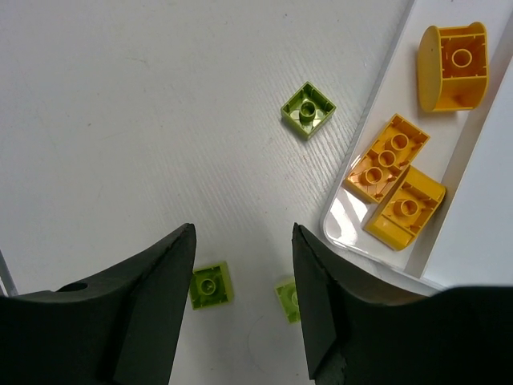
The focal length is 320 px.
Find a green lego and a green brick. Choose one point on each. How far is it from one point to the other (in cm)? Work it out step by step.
Green lego: at (309, 108), depth ≈ 25.7 cm
Green brick: at (285, 290), depth ≈ 24.6 cm
Difference in the image plane ≈ 14.7 cm
Depth difference = 25.7 - 24.6 = 1.1 cm
Total distance = √(difference in the image plane² + depth difference²) = √(14.7² + 1.1²) = 14.7 cm
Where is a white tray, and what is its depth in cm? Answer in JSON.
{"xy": [454, 131], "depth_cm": 25.4}
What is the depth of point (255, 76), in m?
0.278
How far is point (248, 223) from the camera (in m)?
0.273
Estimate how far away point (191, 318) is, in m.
0.275
